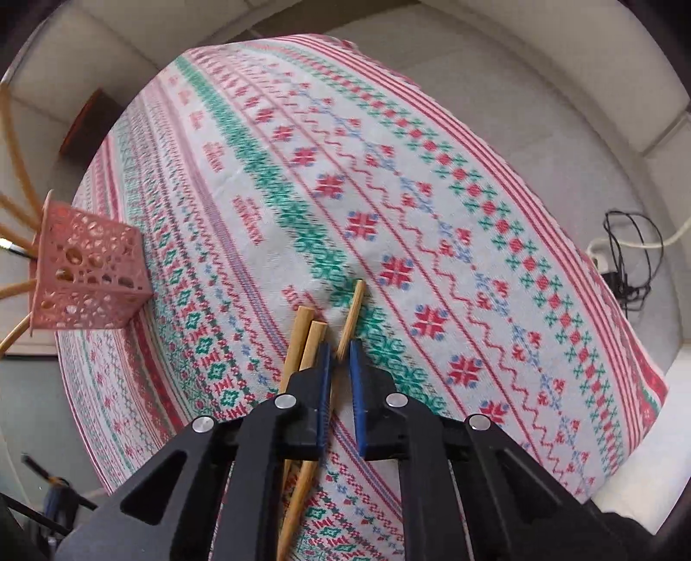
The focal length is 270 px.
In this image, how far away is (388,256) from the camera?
12.2cm

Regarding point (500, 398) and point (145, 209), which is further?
point (145, 209)

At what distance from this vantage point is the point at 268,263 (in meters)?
0.138

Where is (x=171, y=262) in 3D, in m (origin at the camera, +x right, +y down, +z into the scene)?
(-0.120, -0.016, 0.161)

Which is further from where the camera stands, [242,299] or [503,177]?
[242,299]

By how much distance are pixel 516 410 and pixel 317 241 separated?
0.130 m

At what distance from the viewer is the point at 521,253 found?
104mm

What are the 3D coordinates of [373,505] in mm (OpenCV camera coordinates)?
(18, 121, 108)

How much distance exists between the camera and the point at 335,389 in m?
0.115

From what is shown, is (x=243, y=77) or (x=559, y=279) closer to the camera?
(x=559, y=279)

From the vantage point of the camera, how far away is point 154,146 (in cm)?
19.5

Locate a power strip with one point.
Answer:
(600,264)

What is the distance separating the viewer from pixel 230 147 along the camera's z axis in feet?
0.522

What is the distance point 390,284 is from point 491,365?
61 millimetres

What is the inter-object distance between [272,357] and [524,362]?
12.5cm

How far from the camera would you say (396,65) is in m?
0.140

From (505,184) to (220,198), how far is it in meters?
0.169

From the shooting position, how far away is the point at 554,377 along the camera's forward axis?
9.3cm
